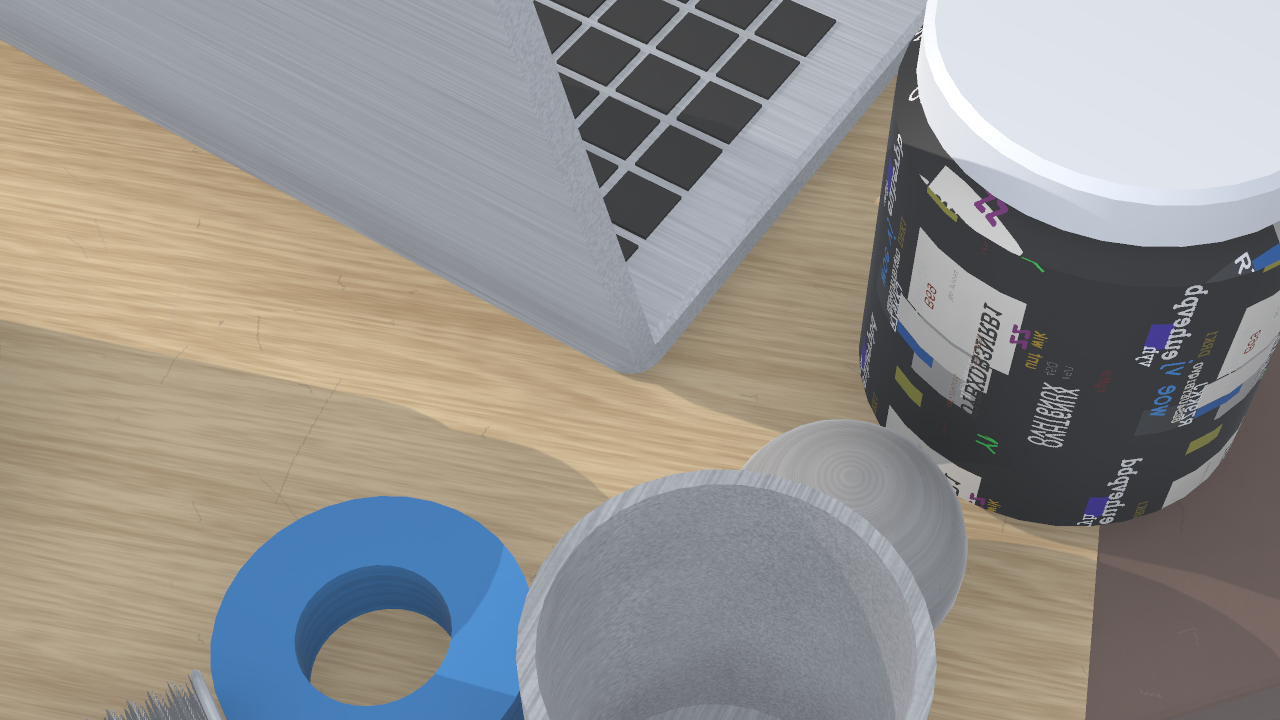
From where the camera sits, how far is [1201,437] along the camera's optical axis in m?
0.36

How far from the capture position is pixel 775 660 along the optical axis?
1.112 feet

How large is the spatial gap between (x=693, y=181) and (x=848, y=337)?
0.06 meters

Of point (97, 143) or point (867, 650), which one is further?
point (97, 143)

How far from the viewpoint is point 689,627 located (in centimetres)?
33.2

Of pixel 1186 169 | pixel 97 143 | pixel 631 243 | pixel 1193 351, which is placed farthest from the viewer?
pixel 97 143

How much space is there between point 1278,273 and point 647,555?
12.8cm

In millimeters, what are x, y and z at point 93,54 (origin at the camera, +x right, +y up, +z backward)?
(-139, 78, -443)

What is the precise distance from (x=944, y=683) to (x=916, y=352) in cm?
7.0

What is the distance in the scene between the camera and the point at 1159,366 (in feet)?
1.10

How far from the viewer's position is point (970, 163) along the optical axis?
1.050 ft

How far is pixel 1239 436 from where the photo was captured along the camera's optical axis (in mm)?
403

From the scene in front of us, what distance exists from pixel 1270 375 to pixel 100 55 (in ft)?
0.98

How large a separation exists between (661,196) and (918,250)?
0.335 feet

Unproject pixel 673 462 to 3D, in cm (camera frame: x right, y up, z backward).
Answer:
(0.8, -2.4, -40.1)

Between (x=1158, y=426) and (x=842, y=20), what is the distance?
0.544 ft

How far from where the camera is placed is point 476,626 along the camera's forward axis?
0.35 meters

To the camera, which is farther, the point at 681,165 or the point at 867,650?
the point at 681,165

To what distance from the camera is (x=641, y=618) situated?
1.061 feet

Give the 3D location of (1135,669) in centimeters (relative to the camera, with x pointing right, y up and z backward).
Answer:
(10.5, -6.5, -36.8)

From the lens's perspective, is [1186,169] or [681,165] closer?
[1186,169]

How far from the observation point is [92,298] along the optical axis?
1.419ft

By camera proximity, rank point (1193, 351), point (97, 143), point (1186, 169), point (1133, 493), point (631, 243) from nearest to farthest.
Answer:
point (1186, 169)
point (1193, 351)
point (1133, 493)
point (631, 243)
point (97, 143)
